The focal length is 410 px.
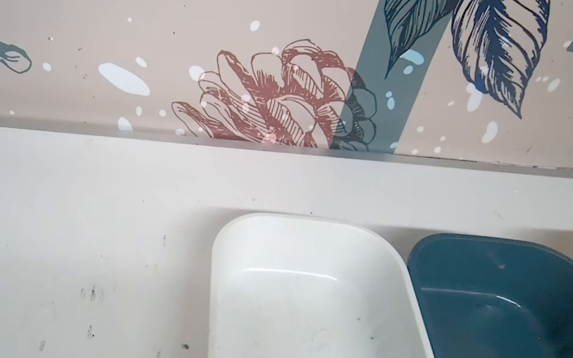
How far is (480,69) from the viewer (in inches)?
22.76

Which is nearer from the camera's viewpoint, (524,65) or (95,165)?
(95,165)

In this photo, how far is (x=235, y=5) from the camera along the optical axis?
480 mm

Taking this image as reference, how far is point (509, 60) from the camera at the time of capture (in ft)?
1.892

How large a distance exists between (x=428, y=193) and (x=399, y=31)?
178 mm

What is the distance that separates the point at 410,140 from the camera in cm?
62.3

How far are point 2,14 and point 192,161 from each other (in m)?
0.264

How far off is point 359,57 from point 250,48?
129 millimetres

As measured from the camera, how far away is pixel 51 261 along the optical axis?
35.3 cm

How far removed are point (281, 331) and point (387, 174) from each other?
0.266 m

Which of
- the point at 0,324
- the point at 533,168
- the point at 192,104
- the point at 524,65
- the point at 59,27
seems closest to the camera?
the point at 0,324

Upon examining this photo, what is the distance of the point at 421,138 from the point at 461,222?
13.7 centimetres

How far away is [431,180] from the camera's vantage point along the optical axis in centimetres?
57.1

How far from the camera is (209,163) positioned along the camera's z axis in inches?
19.75

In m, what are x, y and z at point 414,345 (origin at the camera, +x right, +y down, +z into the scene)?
(0.093, 0.119, 0.329)

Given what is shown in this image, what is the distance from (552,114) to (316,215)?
0.348 meters

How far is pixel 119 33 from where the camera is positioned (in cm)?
47.1

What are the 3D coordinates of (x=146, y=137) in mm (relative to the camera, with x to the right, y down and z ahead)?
(-190, -53, 543)

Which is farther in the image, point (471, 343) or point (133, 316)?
point (471, 343)

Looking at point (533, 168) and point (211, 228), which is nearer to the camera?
point (211, 228)

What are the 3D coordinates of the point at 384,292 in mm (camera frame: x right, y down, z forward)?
(81, 94, 379)

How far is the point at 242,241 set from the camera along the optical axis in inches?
14.46

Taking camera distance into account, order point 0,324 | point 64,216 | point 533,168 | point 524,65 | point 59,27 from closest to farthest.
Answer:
point 0,324, point 64,216, point 59,27, point 524,65, point 533,168
